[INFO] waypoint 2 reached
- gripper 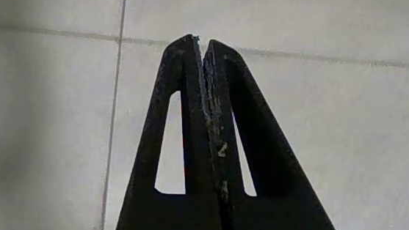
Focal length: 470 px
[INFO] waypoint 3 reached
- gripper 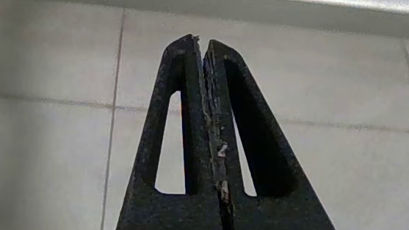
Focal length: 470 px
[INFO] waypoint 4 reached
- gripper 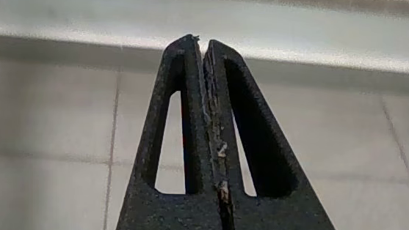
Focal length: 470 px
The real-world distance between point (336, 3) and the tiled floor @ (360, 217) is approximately 15.3 inches.
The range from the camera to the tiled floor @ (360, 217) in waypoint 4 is 35.4 inches.
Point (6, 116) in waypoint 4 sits 35.5 inches from the camera.
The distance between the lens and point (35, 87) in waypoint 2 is 27.5 inches.
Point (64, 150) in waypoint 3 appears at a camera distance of 30.0 inches.
